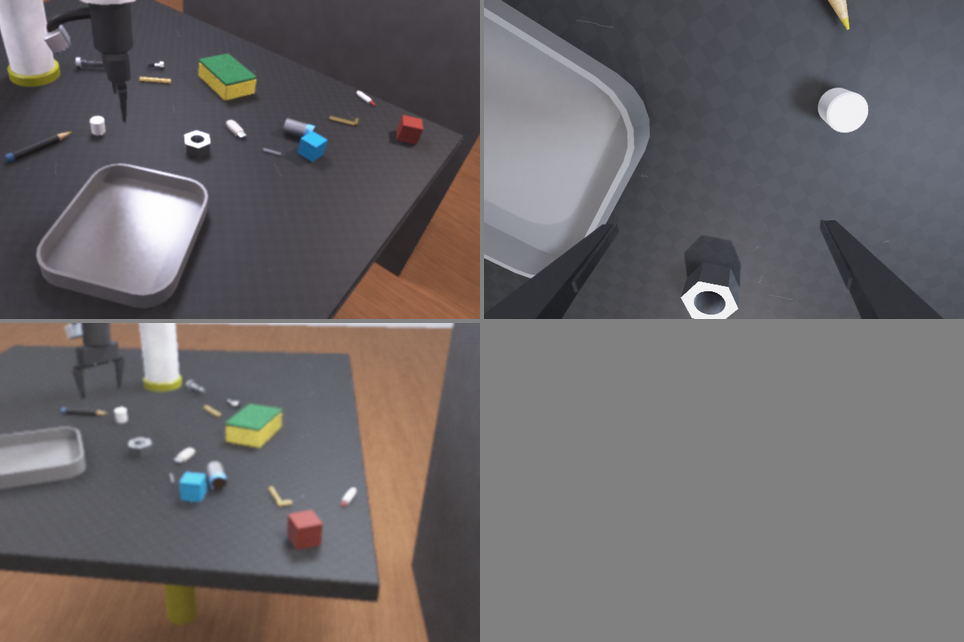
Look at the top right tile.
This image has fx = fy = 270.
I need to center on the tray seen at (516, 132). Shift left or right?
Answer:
left
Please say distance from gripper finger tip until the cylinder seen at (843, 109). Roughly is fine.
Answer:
approximately 9 cm
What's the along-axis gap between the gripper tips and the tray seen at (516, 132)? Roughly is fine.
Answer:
approximately 9 cm
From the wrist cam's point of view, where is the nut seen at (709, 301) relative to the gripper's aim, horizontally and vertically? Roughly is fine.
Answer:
left by 2 cm, then down by 13 cm
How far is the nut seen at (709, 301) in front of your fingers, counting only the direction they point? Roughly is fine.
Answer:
approximately 8 cm
